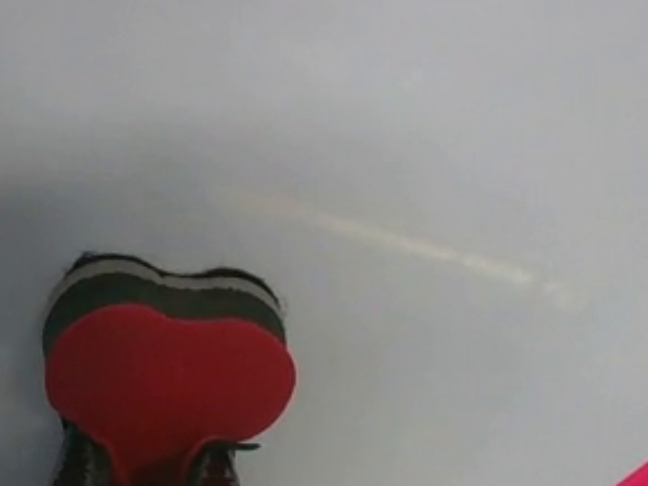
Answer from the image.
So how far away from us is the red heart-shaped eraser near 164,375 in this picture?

12.6 cm

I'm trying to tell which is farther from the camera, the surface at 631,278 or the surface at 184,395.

The surface at 631,278

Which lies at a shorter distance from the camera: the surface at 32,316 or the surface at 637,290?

The surface at 32,316

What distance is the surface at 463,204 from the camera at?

14.8 cm

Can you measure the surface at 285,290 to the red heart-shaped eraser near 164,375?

2.9 cm

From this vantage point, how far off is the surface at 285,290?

14.7 cm

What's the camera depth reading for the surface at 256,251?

14.3 cm

